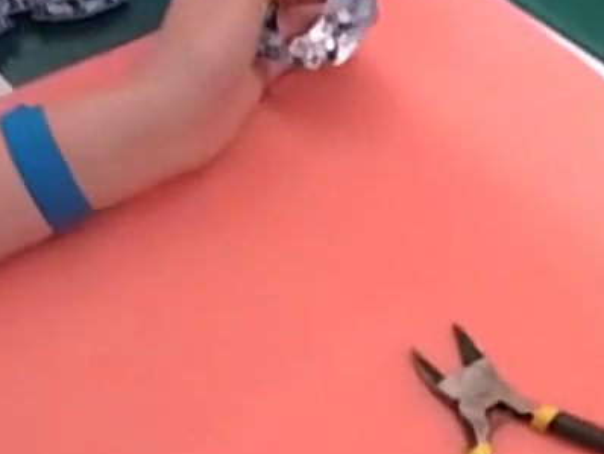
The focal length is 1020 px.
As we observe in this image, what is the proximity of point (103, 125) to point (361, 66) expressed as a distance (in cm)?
14.5

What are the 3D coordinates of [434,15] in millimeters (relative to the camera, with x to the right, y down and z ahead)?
(70, -111, 532)

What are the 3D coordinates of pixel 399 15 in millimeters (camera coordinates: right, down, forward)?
(50, -108, 517)

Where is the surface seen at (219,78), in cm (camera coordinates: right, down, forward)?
(-3.6, -6.4, 43.4)

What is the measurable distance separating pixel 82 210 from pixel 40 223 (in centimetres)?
3.1

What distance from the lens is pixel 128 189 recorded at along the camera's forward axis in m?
0.442

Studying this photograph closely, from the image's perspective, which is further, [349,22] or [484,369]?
[349,22]

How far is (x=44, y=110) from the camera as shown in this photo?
42.7 cm

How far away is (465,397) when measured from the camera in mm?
402

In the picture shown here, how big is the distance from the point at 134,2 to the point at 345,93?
130mm

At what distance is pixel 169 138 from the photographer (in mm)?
435

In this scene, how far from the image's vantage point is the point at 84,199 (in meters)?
0.440

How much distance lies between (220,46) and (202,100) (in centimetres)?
2.6

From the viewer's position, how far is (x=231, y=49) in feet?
1.460

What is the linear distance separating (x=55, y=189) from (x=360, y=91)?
0.536 ft

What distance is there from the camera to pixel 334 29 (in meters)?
0.468

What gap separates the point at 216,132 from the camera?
445 millimetres

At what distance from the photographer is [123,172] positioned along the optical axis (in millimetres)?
437

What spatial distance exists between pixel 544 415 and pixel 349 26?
0.631ft
